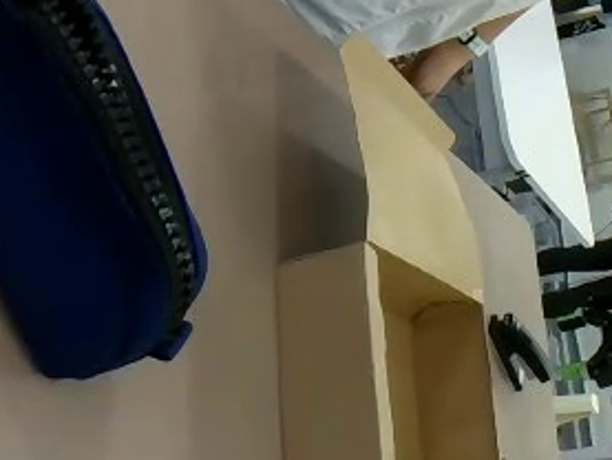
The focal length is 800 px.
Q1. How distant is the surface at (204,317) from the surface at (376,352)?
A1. Straight line: 12.6 centimeters.

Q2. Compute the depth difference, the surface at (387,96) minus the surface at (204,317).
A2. About 18.3 centimeters.

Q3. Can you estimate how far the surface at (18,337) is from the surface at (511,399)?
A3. 77.3 centimeters

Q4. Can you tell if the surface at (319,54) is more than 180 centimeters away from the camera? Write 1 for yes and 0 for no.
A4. 0

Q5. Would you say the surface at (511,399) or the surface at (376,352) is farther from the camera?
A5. The surface at (511,399) is further.

